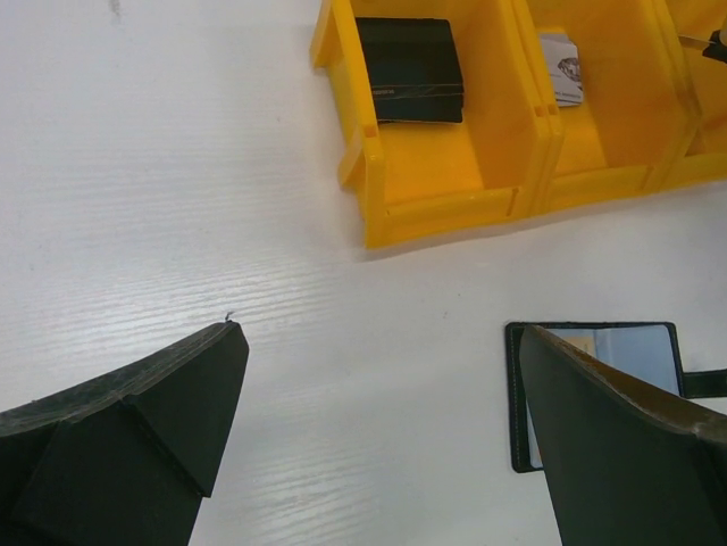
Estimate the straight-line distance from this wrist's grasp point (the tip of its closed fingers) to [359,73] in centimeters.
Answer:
18.3

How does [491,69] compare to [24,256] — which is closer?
[24,256]

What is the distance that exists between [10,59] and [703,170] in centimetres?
48.6

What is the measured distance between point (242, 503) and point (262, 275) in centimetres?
13.6

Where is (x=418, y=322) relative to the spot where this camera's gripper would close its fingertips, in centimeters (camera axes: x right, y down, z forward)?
(3.3, 1.6, 18.8)

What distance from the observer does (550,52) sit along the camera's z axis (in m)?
0.399

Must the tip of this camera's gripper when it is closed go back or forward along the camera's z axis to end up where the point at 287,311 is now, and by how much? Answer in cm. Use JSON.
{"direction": "forward", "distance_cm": 16.9}

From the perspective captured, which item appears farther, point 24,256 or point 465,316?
point 465,316

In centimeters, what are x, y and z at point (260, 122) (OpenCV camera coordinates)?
(-6.9, -10.1, 33.8)

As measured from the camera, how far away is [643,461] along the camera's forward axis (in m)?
0.070

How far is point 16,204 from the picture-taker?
0.295m

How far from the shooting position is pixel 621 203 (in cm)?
39.8

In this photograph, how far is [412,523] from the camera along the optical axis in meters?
0.311

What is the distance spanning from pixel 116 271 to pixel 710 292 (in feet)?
1.500

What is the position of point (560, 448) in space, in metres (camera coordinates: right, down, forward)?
(0.045, 0.040, 0.108)

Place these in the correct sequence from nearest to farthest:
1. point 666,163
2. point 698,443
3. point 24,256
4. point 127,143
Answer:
point 698,443 < point 24,256 < point 127,143 < point 666,163

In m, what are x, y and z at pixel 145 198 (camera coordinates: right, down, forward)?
(-0.133, -0.046, 0.312)

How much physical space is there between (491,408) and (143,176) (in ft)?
0.898

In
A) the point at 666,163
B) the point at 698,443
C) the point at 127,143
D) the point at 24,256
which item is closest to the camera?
the point at 698,443

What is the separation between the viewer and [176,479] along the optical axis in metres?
0.108

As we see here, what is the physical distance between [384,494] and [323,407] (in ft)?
0.222

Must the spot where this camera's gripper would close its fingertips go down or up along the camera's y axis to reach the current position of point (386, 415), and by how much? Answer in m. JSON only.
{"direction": "down", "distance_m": 0.075}

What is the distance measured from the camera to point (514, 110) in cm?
30.8

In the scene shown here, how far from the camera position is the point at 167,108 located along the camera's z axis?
32.5 cm

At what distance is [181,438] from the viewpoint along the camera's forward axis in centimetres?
10.9

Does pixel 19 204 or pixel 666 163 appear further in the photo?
pixel 666 163

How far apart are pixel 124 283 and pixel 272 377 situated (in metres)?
0.103
